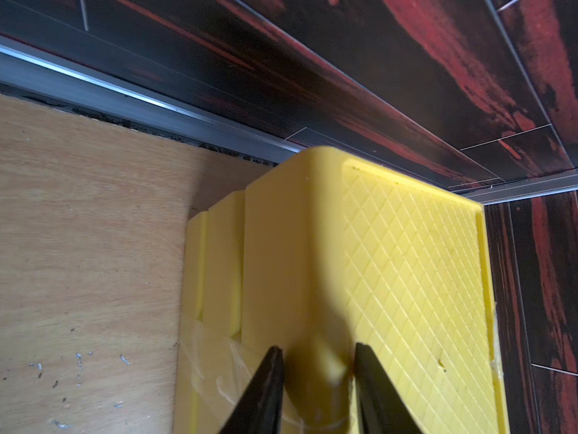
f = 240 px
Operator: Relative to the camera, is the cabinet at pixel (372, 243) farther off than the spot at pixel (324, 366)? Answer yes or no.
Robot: Yes.
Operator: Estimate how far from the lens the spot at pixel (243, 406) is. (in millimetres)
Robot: Approximately 65 mm.
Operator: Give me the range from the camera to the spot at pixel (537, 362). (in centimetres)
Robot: Approximately 45.9 cm.
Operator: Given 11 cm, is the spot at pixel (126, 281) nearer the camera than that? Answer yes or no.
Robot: No.
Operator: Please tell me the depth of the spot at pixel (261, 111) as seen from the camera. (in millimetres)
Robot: Approximately 300 mm.
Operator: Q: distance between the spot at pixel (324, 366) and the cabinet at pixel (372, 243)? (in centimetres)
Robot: Approximately 5.5 cm.
